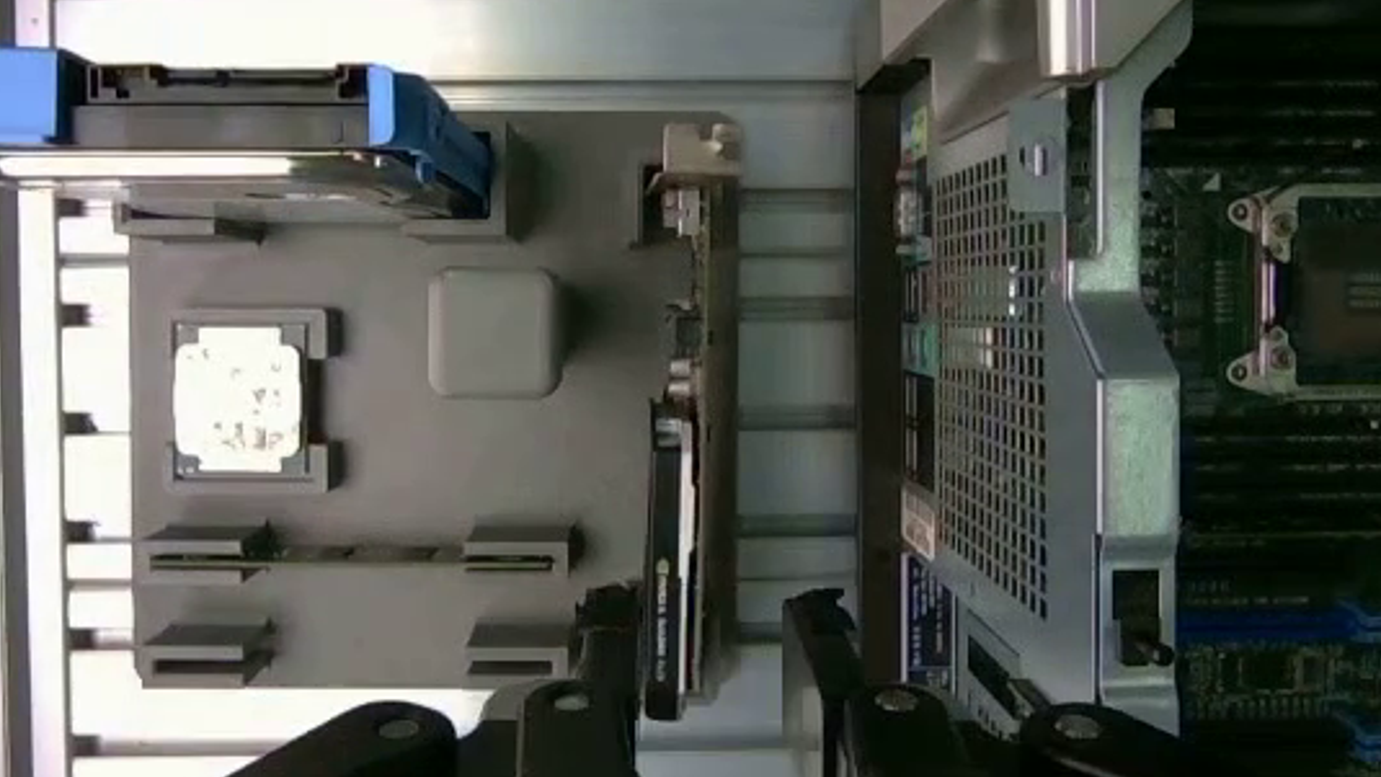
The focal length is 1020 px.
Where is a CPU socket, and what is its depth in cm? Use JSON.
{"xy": [1366, 267], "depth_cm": 35.4}
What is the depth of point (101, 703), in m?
0.377
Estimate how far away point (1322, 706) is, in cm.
36.0
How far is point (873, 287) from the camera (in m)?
0.356
